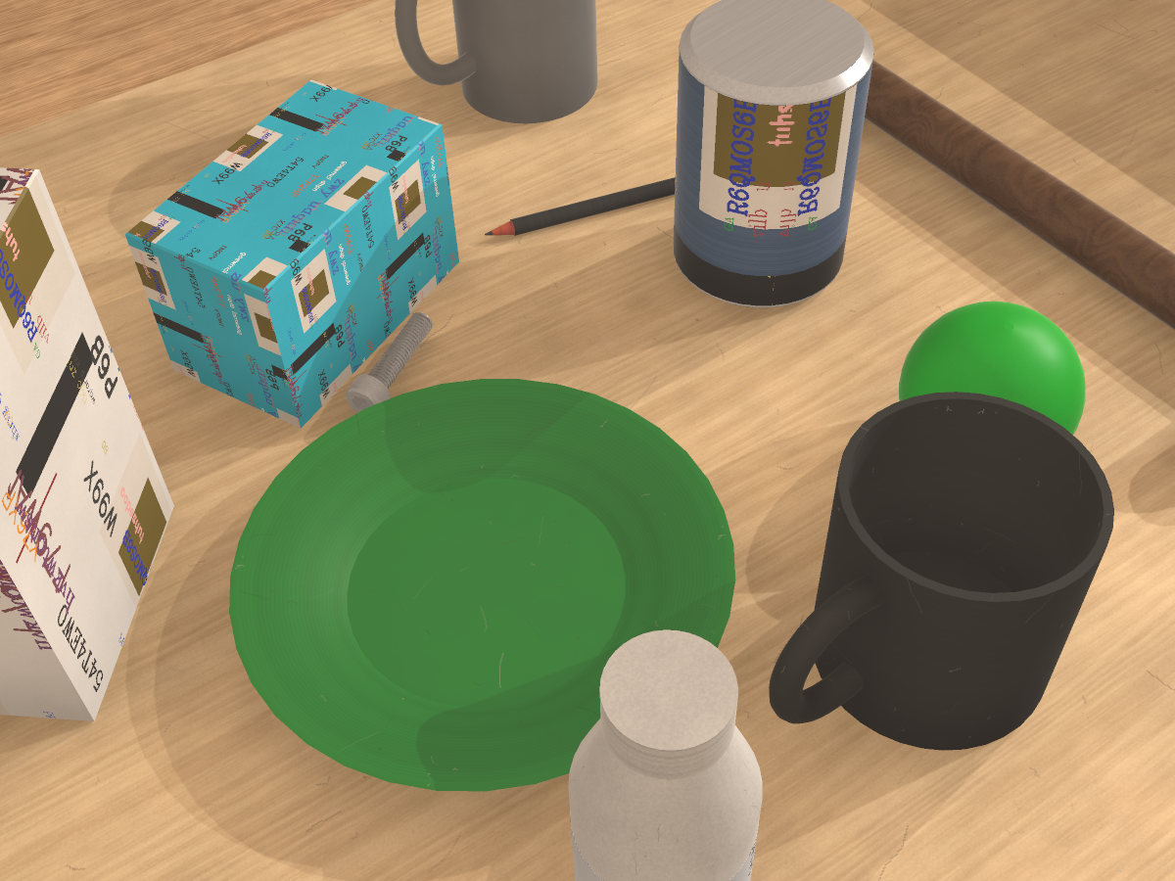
Q1. What is the depth value of the bolt at (389, 365) in centimeters?
A1. 55.3 cm

Q2. For this image, determine the depth of the surface at (624, 155). (Unit: centimeters)
A2. 65.8 cm

Q3. Can you tell how far the mug at (958, 528) is from the camera in centimeters?
A3. 48.1 cm

